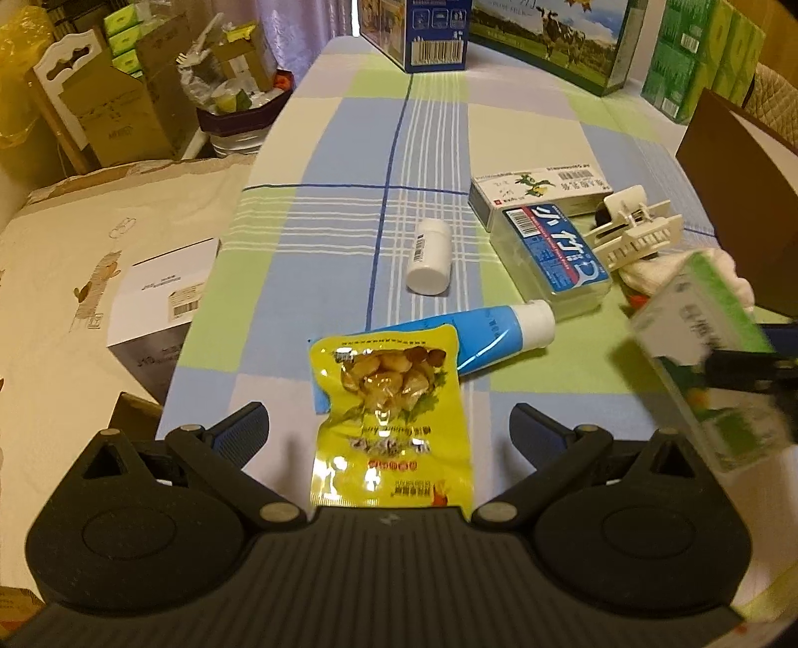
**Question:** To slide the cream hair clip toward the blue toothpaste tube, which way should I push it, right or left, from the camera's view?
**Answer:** left

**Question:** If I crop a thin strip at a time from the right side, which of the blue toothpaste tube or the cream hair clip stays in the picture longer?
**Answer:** the blue toothpaste tube

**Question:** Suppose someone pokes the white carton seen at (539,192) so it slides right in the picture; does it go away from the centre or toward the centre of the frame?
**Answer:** away from the centre

